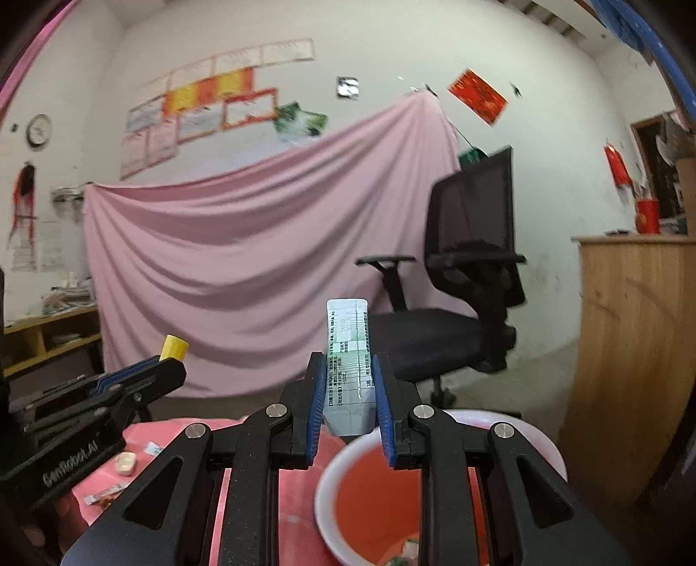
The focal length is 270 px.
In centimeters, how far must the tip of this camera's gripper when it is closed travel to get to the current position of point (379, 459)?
26.9

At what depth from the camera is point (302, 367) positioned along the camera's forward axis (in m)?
1.050

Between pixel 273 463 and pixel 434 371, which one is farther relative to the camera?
pixel 434 371

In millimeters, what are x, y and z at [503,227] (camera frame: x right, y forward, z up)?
(404, 588, 163)

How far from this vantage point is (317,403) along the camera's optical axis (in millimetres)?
87

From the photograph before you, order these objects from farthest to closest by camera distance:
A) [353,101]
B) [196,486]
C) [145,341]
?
[353,101]
[145,341]
[196,486]

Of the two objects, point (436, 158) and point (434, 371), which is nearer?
point (434, 371)

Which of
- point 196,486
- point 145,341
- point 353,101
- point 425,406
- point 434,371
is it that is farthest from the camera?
point 353,101

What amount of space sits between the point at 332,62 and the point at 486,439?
157.3 cm

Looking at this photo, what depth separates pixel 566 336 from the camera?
1.296 metres

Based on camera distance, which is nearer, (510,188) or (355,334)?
(355,334)

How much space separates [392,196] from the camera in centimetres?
107.1

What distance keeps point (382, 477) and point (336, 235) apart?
89.7 centimetres

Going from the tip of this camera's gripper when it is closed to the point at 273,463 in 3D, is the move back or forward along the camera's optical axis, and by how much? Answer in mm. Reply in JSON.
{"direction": "back", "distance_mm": 66}

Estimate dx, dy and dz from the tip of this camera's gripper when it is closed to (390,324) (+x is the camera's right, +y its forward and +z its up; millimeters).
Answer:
(134, 664, -65)

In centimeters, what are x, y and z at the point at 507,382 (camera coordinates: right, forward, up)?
(84.0, 114.6, -47.3)

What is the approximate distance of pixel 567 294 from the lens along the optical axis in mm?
1267

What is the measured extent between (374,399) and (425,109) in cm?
136.6

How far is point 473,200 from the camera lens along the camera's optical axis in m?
0.730

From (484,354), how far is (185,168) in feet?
4.509

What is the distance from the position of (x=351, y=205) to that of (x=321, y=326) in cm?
50.5

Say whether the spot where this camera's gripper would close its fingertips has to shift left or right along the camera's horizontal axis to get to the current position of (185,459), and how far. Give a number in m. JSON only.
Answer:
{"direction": "left", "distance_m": 0.044}

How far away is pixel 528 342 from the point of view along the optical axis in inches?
49.62

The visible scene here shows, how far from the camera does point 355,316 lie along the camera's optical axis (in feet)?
0.472

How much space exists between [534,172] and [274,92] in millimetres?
1496

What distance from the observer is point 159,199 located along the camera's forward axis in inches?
37.45

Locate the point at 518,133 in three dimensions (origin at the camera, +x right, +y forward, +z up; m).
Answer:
(1.036, 1.144, 0.938)
